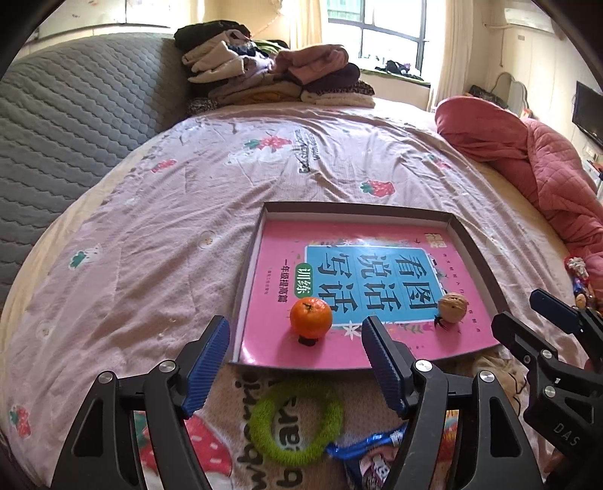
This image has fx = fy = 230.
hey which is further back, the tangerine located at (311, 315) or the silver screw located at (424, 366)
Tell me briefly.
The tangerine is more distant.
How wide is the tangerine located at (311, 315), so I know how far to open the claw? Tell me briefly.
It measures about 37 mm.
